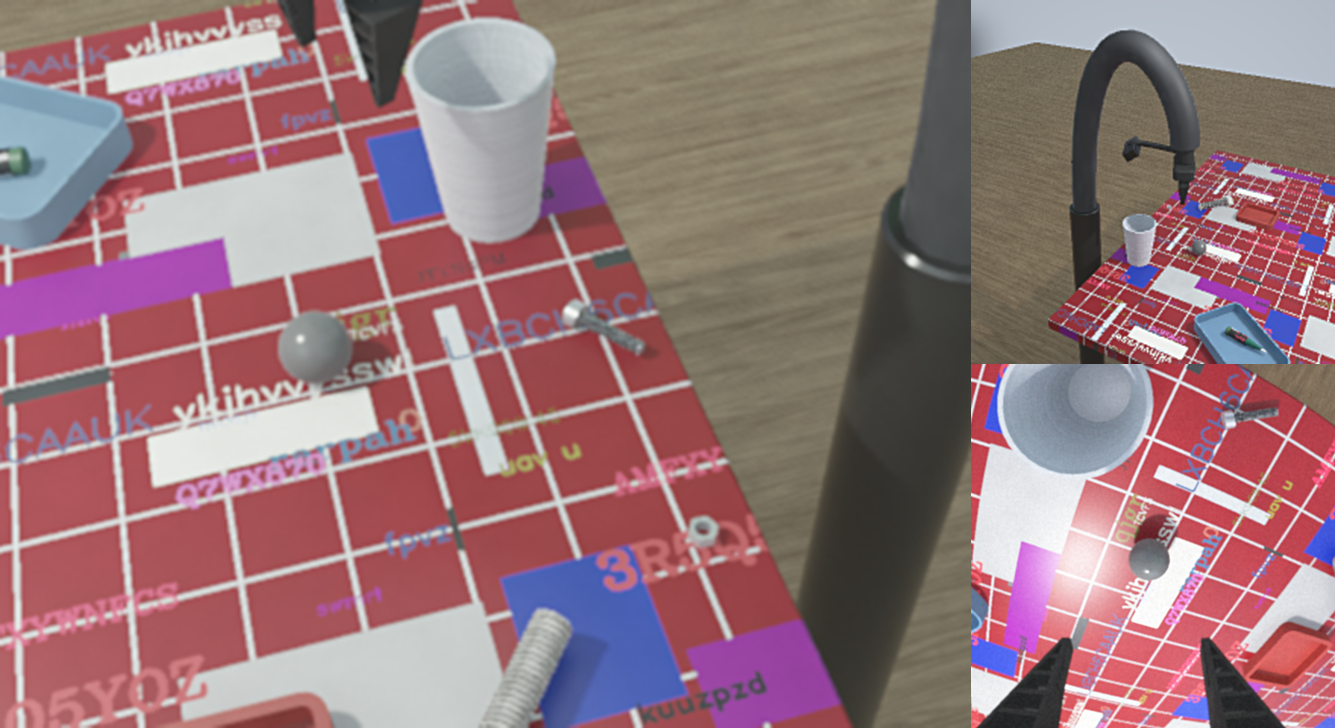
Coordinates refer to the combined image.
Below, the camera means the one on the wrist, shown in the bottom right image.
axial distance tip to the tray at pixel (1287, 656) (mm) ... 182
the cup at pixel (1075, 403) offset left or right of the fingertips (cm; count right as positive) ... -5
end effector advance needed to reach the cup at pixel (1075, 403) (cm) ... 17
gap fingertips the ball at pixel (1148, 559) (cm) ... 14
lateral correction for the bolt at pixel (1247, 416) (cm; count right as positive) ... 9
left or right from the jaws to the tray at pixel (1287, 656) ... right
